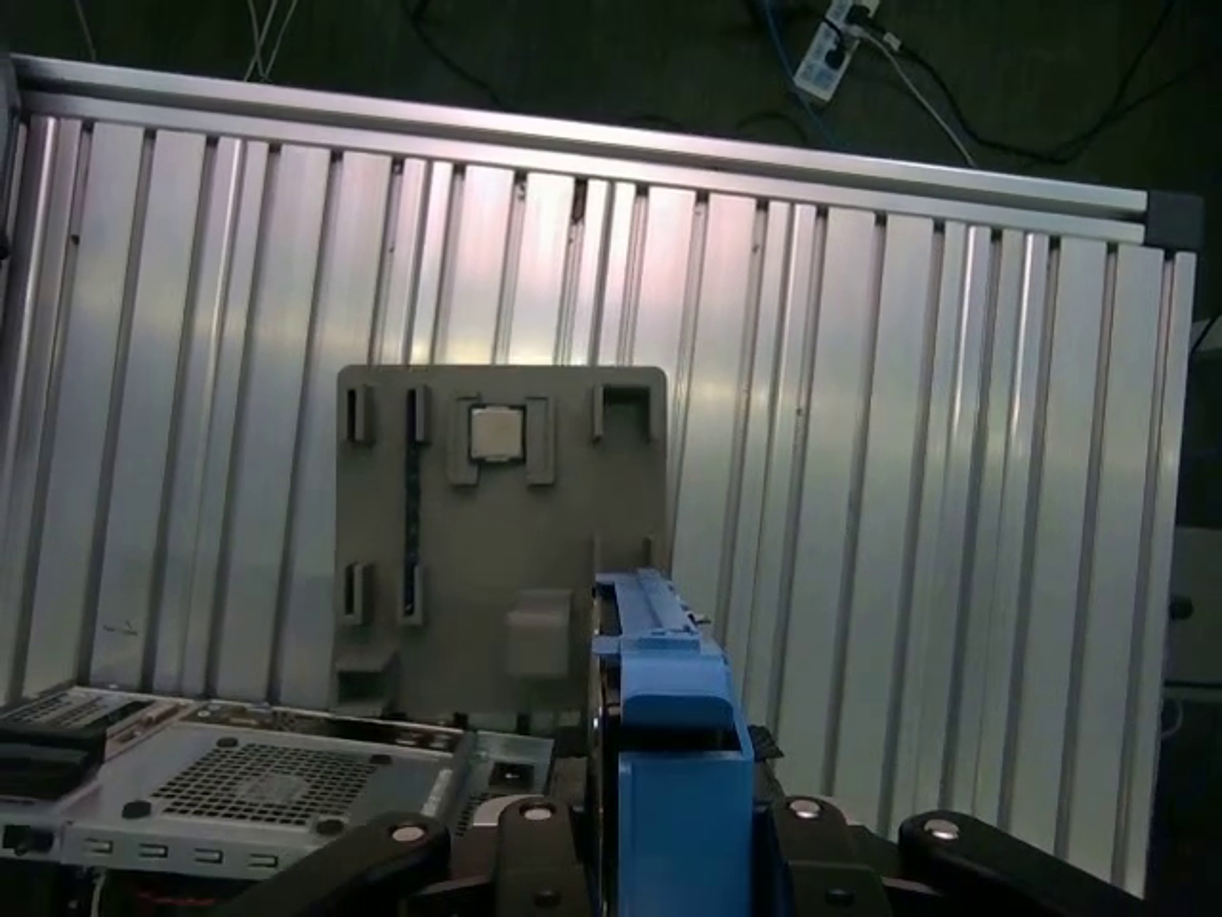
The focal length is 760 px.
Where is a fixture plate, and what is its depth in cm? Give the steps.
Pixel: (499, 533)
Edges: (494, 728), (501, 365)
Size in the image = √((501 - 494)² + (728 - 365)²) = 363 px
Physical size ≈ 23.0 cm
Distance = focal length × physical size / size in the image = 760 × 23.0 / 363 = 48.2 cm
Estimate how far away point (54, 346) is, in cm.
47.8
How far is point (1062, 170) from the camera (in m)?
1.372
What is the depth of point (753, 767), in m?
0.122
